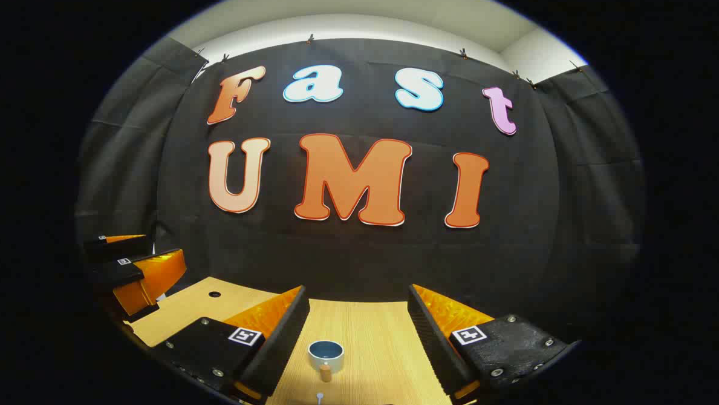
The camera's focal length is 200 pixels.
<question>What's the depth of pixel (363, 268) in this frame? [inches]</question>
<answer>25.2 in, roughly.</answer>
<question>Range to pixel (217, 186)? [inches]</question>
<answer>Somewhere near 22.6 in.</answer>
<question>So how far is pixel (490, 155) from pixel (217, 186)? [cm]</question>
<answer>Estimated: 103.5 cm.</answer>
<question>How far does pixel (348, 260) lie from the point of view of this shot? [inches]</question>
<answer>24.9 in.</answer>
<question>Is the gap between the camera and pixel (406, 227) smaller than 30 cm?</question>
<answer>no</answer>
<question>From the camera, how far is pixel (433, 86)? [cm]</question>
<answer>About 59.1 cm from the camera.</answer>
